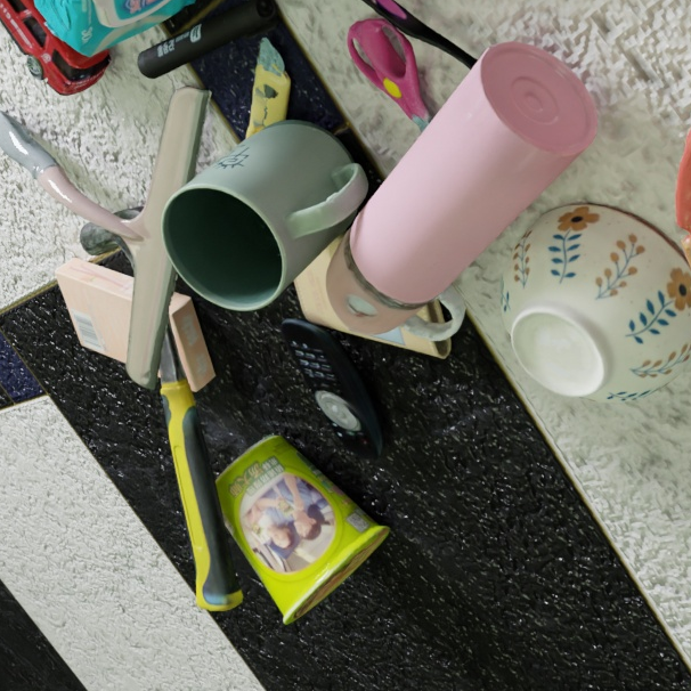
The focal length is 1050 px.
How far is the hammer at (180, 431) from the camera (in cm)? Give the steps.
Opposite edges: (109, 231), (231, 609)
True span across the view ≈ 31.2 cm
Span in the image = sqrt((231 - 109)^2 + (609 - 231)^2) = 397 px
Depth = focal length * true span / span in the image = 1050 * 31.2 / 397 = 82.5 cm
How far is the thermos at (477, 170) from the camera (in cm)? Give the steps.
Opposite edges: (567, 67), (332, 310)
True span across the view ≈ 18.0 cm
Span in the image = sqrt((567 - 332)^2 + (310 - 67)^2) = 338 px
Depth = focal length * true span / span in the image = 1050 * 18.0 / 338 = 55.9 cm
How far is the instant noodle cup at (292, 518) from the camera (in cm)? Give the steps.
Opposite edges: (227, 467), (342, 582)
True span across the view ≈ 13.3 cm
Span in the image = sqrt((342 - 227)^2 + (582 - 467)^2) = 163 px
Depth = focal length * true span / span in the image = 1050 * 13.3 / 163 = 85.7 cm
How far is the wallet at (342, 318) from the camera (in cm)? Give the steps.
Opposite edges: (311, 262), (448, 356)
True span across the view ≈ 10.9 cm
Span in the image = sqrt((448 - 311)^2 + (356 - 262)^2) = 166 px
Depth = focal length * true span / span in the image = 1050 * 10.9 / 166 = 68.9 cm
